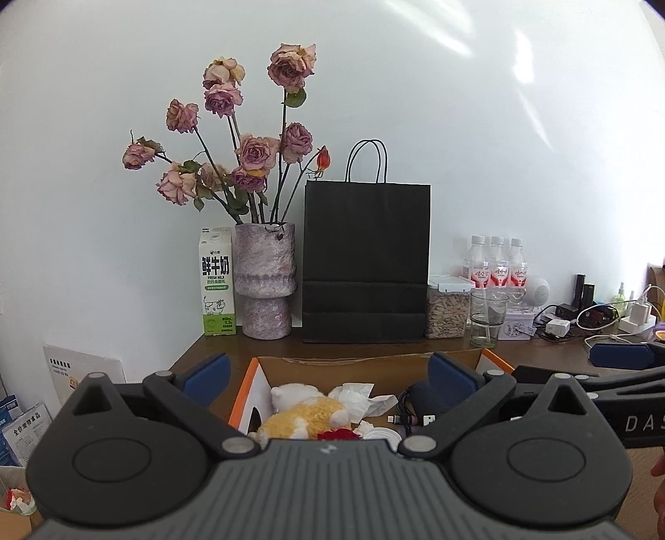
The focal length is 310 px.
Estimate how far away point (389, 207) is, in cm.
59.2
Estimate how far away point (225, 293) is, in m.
0.629
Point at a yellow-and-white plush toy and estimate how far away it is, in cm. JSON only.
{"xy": [307, 411], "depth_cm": 29.0}
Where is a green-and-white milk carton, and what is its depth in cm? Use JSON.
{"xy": [217, 282], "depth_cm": 62.1}
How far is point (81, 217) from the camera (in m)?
0.679
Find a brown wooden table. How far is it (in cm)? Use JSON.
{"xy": [540, 353], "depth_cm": 52.5}
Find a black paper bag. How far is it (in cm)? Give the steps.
Pixel: (366, 262)
Edge pixels: (303, 239), (428, 243)
Size in the image = √((428 − 303)² + (243 − 239)²) = 125 px
True size ≈ 24.6 cm
Distance = focal length × true size / size in the image = 310 × 24.6 / 125 = 61.0 cm
